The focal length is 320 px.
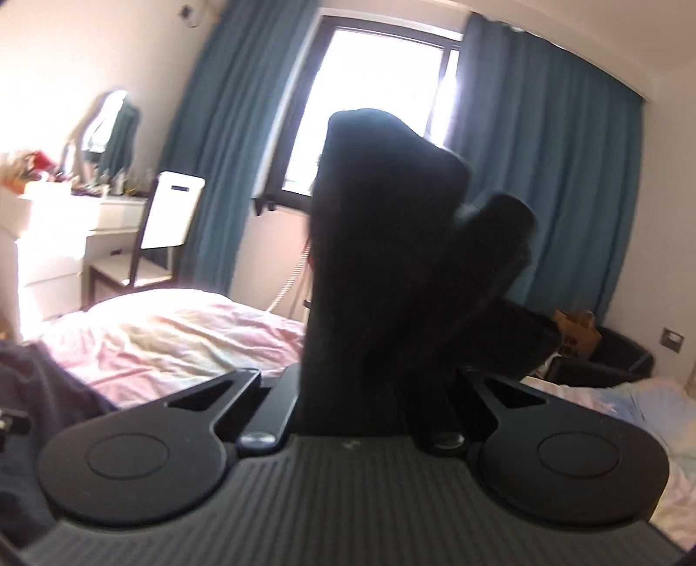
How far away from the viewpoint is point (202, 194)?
1903 millimetres

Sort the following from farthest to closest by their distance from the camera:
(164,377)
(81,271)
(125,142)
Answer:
1. (125,142)
2. (81,271)
3. (164,377)

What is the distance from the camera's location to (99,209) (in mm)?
1081

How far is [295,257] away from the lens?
6.507 ft

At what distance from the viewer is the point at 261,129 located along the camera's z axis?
5.886 ft

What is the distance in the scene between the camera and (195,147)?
73.99 inches

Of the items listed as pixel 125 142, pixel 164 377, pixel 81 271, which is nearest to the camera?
pixel 164 377

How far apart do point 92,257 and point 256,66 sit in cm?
151.9

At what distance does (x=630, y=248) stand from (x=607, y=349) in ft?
2.739

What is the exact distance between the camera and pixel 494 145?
1.680m

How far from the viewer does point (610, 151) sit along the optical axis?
1.659 m

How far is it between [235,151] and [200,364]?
1664mm

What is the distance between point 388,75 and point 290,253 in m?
1.369

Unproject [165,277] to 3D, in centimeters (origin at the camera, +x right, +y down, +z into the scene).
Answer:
(-90.1, 1.9, 136.3)

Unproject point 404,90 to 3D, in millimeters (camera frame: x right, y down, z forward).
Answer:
(333, -1213, 1906)

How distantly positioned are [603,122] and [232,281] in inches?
108.61

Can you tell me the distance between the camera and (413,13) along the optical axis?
1.735 meters

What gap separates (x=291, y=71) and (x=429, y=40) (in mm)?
994

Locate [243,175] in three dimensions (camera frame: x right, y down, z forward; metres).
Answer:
(-0.677, -0.596, 1.837)

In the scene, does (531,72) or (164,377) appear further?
(531,72)

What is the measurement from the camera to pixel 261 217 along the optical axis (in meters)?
1.994

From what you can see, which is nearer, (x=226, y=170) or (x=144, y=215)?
(x=144, y=215)

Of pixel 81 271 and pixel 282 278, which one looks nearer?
pixel 81 271
